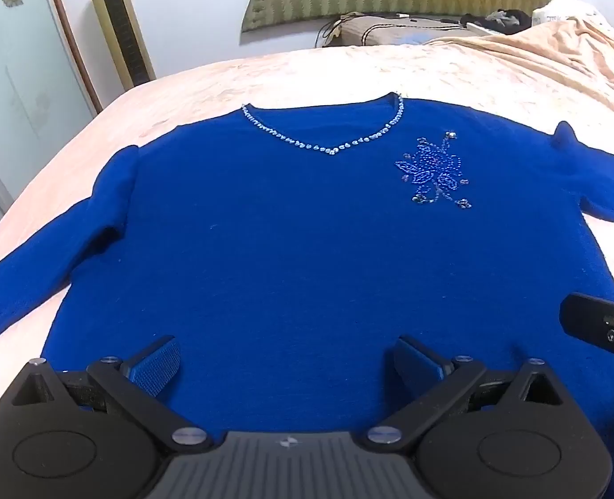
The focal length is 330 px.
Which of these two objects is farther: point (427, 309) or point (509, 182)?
point (509, 182)

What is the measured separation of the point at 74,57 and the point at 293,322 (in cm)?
158.5

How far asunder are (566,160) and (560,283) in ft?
0.530

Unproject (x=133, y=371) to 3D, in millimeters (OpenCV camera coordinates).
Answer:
(-55, 39, 90)

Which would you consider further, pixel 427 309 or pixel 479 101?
pixel 479 101

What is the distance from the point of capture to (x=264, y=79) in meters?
0.449

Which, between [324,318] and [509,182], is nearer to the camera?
[324,318]

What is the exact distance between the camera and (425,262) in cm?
19.3

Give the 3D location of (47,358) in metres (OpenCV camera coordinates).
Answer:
(-0.176, 0.074, 0.165)

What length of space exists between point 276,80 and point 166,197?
27.4 centimetres

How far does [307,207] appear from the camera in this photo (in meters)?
0.238

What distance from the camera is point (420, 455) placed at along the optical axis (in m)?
0.052

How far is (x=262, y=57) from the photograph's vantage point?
565 millimetres

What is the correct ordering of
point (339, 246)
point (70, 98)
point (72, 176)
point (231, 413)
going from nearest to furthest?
point (231, 413)
point (339, 246)
point (72, 176)
point (70, 98)

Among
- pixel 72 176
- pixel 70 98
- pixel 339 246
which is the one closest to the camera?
pixel 339 246

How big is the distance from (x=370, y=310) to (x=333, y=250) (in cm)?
5.0

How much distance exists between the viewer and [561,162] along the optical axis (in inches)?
9.52

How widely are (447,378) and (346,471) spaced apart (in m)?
0.047

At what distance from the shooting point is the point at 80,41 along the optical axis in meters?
1.007

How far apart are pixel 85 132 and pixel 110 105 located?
117 millimetres

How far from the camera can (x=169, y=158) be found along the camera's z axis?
305mm

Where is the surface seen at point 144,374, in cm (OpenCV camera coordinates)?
(-5.5, 4.3, 9.8)

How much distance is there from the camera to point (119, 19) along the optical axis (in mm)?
815
